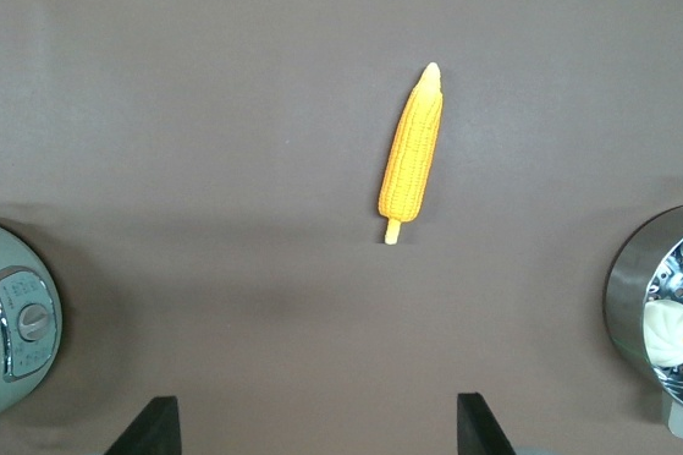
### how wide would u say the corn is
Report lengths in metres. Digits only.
0.047

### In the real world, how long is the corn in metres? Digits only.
0.214

